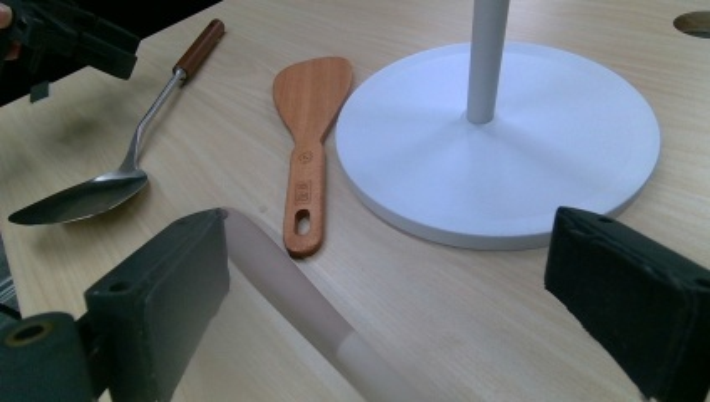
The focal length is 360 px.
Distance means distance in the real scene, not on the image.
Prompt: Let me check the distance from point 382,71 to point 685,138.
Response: ~0.211 meters

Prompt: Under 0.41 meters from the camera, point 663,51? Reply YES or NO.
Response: YES

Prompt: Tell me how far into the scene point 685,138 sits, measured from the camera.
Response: ~0.220 meters

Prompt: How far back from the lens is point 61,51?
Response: ~0.280 meters

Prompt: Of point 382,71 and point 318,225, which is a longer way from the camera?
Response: point 382,71

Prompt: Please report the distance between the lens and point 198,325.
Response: ~0.079 meters

